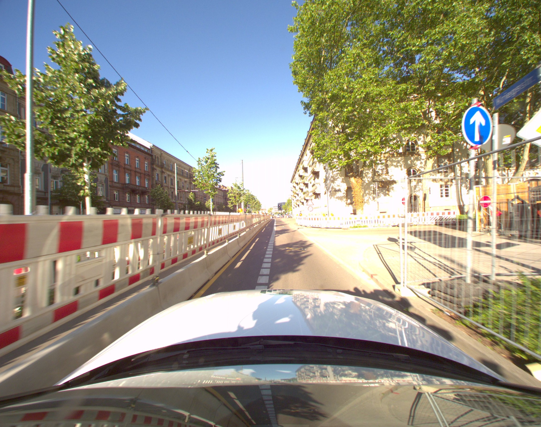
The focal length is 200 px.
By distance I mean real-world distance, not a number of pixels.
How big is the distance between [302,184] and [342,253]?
41.4 meters

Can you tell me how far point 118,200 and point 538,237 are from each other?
4937 centimetres

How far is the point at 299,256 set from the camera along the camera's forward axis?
7.32 metres

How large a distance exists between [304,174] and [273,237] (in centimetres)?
3420

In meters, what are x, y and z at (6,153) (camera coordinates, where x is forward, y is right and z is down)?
(21.03, -27.80, -6.07)

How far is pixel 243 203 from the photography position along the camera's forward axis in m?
30.1

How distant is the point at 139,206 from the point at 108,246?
49.2 m

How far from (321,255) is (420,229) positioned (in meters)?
10.5

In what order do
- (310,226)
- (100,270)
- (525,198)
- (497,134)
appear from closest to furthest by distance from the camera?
1. (100,270)
2. (497,134)
3. (525,198)
4. (310,226)

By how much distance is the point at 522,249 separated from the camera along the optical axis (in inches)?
257

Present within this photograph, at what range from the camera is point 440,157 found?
76.8ft

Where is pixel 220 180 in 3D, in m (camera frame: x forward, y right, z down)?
(15.91, -4.20, -2.51)

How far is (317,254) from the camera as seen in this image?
303 inches

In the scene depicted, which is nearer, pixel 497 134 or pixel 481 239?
pixel 497 134

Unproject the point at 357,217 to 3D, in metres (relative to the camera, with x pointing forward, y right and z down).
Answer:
(16.35, 6.71, 0.43)

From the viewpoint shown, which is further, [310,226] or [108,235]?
[310,226]

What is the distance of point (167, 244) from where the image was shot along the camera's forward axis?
330 centimetres

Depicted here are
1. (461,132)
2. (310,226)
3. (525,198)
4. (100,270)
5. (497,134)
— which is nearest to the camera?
(100,270)

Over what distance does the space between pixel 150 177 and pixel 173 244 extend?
52.3m

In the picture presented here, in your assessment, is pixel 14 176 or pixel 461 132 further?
pixel 14 176

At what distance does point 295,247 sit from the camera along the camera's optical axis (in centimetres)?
945

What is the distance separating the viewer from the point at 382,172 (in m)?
23.6

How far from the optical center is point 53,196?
24054 mm
